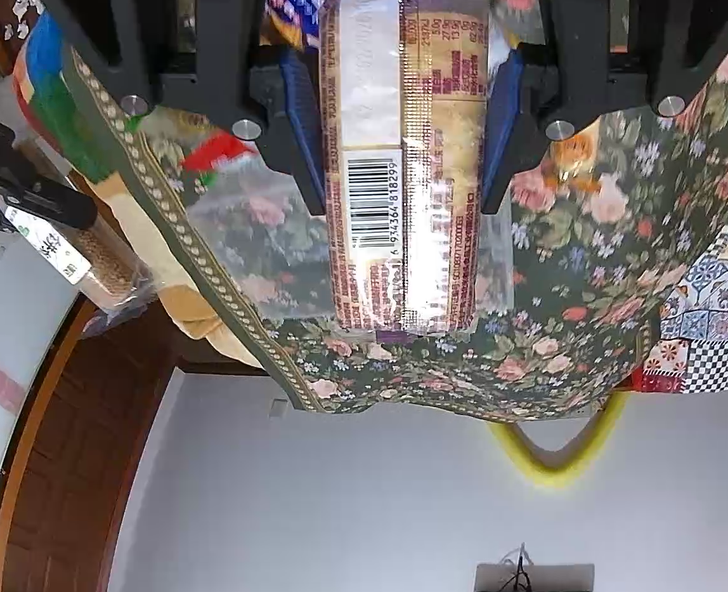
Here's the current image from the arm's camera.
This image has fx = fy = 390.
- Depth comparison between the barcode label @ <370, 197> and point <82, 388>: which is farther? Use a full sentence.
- Of the barcode label @ <370, 197> and point <82, 388>, the one sitting further away is point <82, 388>.
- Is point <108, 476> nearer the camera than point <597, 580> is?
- no
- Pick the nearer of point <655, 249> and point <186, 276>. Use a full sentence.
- In the comparison between point <655, 249> and point <186, 276>, the closer to the camera is point <655, 249>.
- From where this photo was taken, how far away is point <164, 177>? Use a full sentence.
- From the lens, point <164, 177> is about 0.353 meters away.
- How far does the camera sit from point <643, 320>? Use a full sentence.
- The distance from the camera to point <643, 320> comes out to 0.421 meters.
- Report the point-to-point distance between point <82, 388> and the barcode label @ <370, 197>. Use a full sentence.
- In the real scene, point <82, 388> and the barcode label @ <370, 197> are separated by 2.121 meters, point to point.
